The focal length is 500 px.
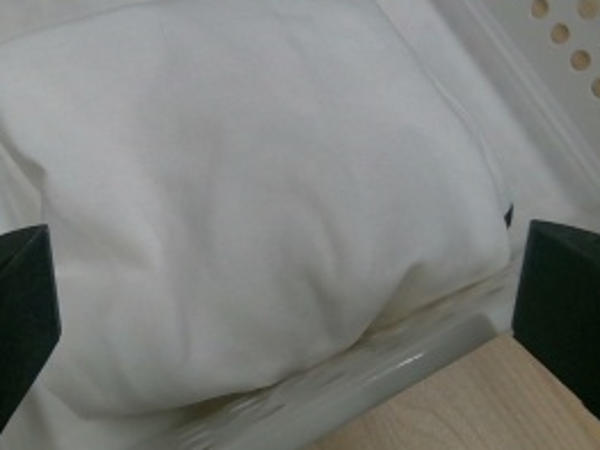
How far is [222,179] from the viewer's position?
141 mm

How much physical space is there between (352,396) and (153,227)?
75mm

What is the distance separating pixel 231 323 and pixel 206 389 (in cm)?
2.0

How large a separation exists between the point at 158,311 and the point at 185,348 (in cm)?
1.3

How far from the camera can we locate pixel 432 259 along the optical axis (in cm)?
14.2

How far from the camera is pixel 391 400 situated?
182mm

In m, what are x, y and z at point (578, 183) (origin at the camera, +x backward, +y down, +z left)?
(-0.233, -0.018, -0.121)

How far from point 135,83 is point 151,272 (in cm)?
5.9

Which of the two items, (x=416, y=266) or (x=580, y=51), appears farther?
(x=580, y=51)

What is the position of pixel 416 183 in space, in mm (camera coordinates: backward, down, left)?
(-147, -12, -33)

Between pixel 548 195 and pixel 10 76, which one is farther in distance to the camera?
pixel 548 195

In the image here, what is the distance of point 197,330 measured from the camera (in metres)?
0.135

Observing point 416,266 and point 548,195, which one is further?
point 548,195

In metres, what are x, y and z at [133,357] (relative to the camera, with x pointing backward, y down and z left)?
(-0.135, 0.037, 0.046)

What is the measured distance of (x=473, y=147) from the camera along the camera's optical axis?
160 millimetres

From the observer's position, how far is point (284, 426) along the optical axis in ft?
0.301

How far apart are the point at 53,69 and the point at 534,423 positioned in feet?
0.678

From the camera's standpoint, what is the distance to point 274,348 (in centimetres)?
13.6

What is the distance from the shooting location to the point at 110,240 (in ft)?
0.463

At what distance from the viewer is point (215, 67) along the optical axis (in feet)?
0.499

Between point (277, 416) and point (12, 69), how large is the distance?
5.10 inches
